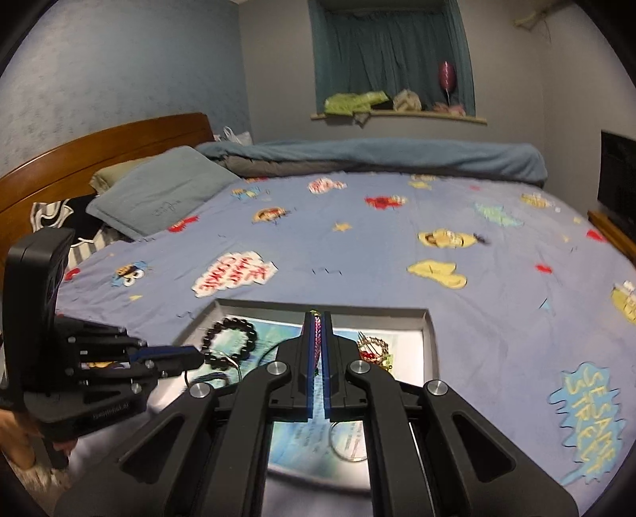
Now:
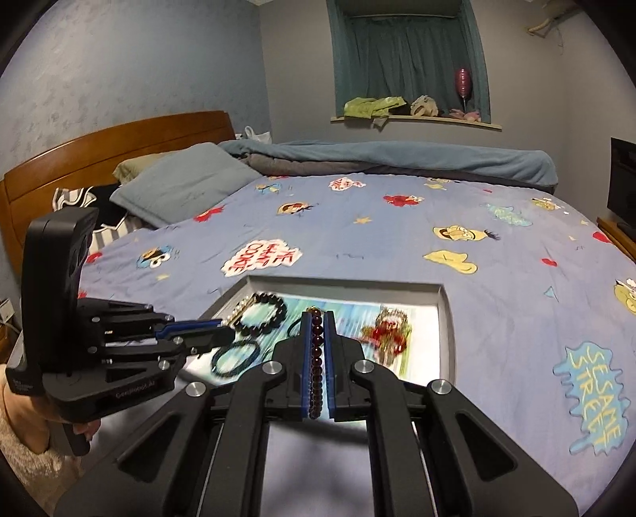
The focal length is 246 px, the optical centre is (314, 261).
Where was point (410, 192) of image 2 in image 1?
[393, 192]
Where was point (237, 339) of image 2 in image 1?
[206, 371]
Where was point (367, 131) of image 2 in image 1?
[348, 128]
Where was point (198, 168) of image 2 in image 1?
[174, 174]
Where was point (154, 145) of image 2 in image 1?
[131, 151]
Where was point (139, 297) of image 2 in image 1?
[113, 320]
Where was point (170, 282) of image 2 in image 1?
[143, 303]
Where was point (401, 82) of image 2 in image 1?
[383, 77]
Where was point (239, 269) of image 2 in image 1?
[211, 289]
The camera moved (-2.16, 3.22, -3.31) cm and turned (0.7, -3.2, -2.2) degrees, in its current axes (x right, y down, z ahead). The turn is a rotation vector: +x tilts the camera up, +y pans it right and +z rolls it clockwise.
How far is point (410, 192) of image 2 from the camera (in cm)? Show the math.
In image 1: (393, 192)
Lens distortion: too large to triangulate
Depth by eye ≈ 78.7 cm
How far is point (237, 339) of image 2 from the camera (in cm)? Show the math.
In image 1: (206, 371)
Lens distortion: too large to triangulate
Depth by eye ≈ 29.8 cm
